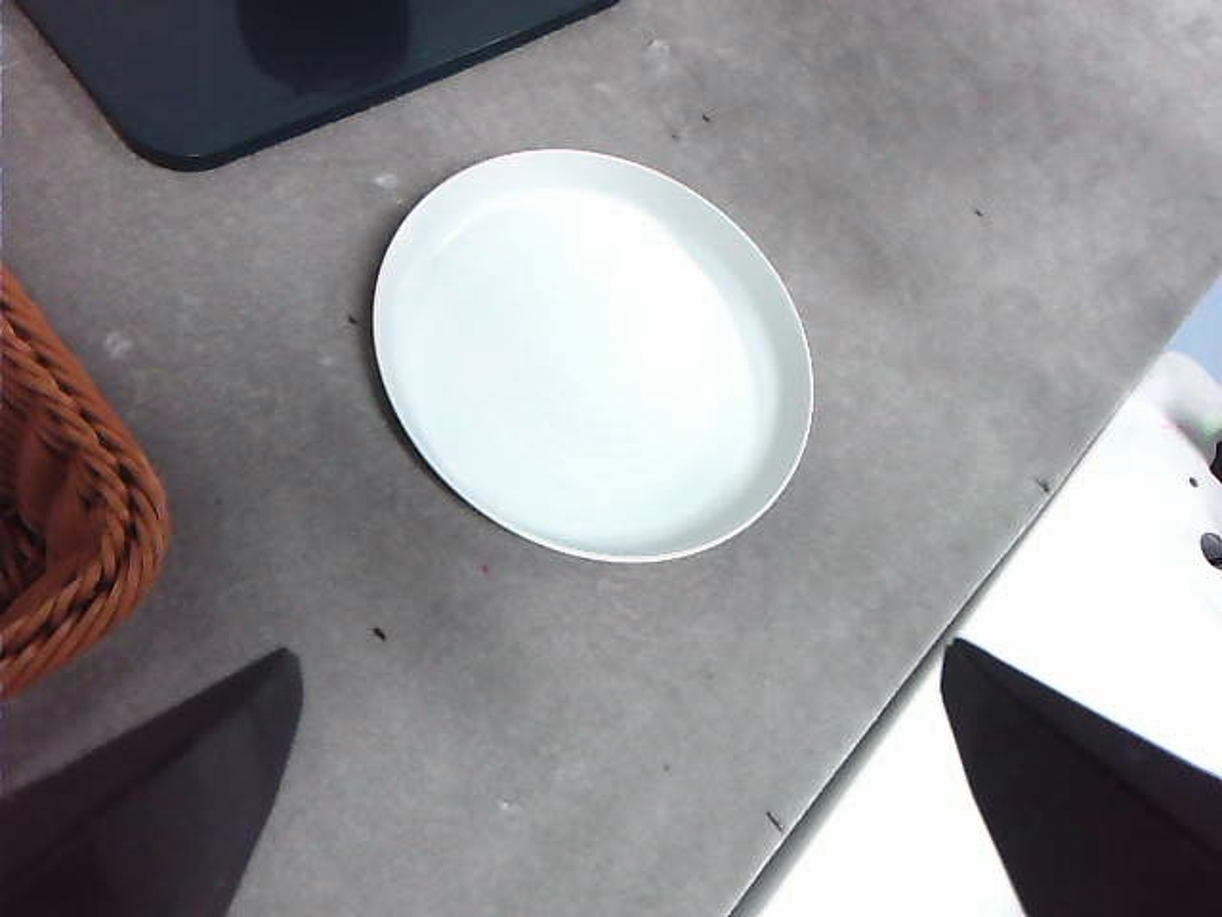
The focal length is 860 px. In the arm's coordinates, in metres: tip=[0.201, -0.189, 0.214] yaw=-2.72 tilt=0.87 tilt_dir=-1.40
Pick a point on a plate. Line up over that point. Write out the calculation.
Plate: at (594, 352)
Spot straight below the gripper: (464, 808)
Error right in the picture ≈ 0.038 m
Error up in the picture ≈ 0.180 m
Picture right, in the arm's axes = (cos(yaw), sin(yaw)) = (cos(-2.72), sin(-2.72)) = (-0.912, -0.409)
Picture up, in the arm's axes = (-sin(yaw), cos(yaw)) = (0.409, -0.912)
Move = error right × picture right + error up × picture up = 0.038 × (-0.912, -0.409) + 0.180 × (0.409, -0.912) = (0.039, -0.180) m
Target = tip + move = (0.201, -0.189) + (0.039, -0.180) = (0.240, -0.369) m
Length of the move = √(0.039² + (-0.180)²) = 0.184 m
Lined up before moving (within 0.02 m)? 0.184 ≥ 0.02, so no
